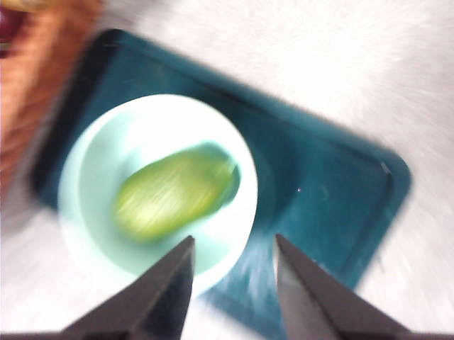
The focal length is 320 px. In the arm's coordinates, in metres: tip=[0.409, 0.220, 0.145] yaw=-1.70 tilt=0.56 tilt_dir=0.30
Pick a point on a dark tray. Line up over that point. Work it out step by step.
Dark tray: pixel (333, 189)
Where the gripper would land: (270, 230)
Error right in the image ≈ 0.044 m
Error up in the image ≈ 0.029 m
Image right, in the arm's axes = (cos(yaw), sin(yaw)) = (cos(-1.70), sin(-1.70)) = (-0.129, -0.992)
Image up, in the arm's axes = (-sin(yaw), cos(yaw)) = (0.992, -0.129)
Move = error right * image right + error up * image up = 0.044 * (-0.129, -0.992) + 0.029 * (0.992, -0.129) = (0.023, -0.047) m
Goal = tip + move = (0.409, 0.220) + (0.023, -0.047) = (0.432, 0.173) m
Length of the move = sqrt(0.023^2 + (-0.047)^2) = 0.052 m
Lined up to begin with (within 0.02 m)? 0.052 >= 0.02, so no
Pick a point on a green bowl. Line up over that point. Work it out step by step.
Green bowl: pixel (149, 127)
Where the gripper would land: (270, 230)
Error right in the image ≈ -0.080 m
Error up in the image ≈ 0.070 m
Image right, in the arm's axes = (cos(yaw), sin(yaw)) = (cos(-1.70), sin(-1.70)) = (-0.129, -0.992)
Image up, in the arm's axes = (-sin(yaw), cos(yaw)) = (0.992, -0.129)
Move = error right * image right + error up * image up = -0.080 * (-0.129, -0.992) + 0.070 * (0.992, -0.129) = (0.080, 0.070) m
Goal = tip + move = (0.409, 0.220) + (0.080, 0.070) = (0.489, 0.290) m
Length of the move = sqrt(0.080^2 + 0.070^2) = 0.106 m
Lined up to begin with (within 0.02 m)? 0.106 >= 0.02, so no
